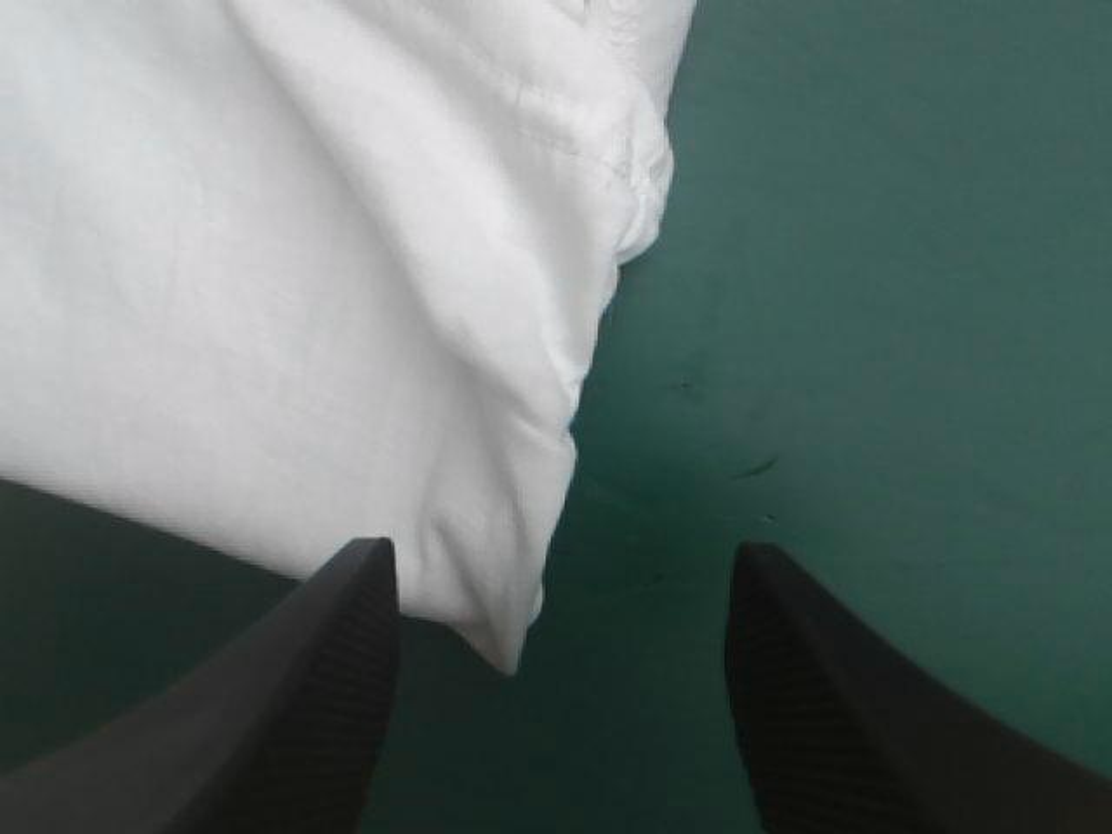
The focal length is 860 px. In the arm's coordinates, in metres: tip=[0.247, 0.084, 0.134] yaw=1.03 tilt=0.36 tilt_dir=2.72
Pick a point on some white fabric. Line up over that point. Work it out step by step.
White fabric: pixel (318, 235)
Spot straight below the gripper: (570, 535)
Gap right in the image: about -0.053 m
Gap up in the image: about 0.061 m
Image right, in the arm's axes = (cos(yaw), sin(yaw)) = (cos(1.03), sin(1.03)) = (0.515, 0.857)
Image up, in the arm's axes = (-sin(yaw), cos(yaw)) = (-0.857, 0.515)
Move = gap right * image right + gap up * image up = -0.053 * (0.515, 0.857) + 0.061 * (-0.857, 0.515) = (-0.080, -0.014) m
Target = tip + move = (0.247, 0.084) + (-0.080, -0.014) = (0.167, 0.070) m
Distance to move = sqrt((-0.080)^2 + (-0.014)^2) = 0.081 m
Lined up already (within 0.02 m)? 0.081 >= 0.02, so no
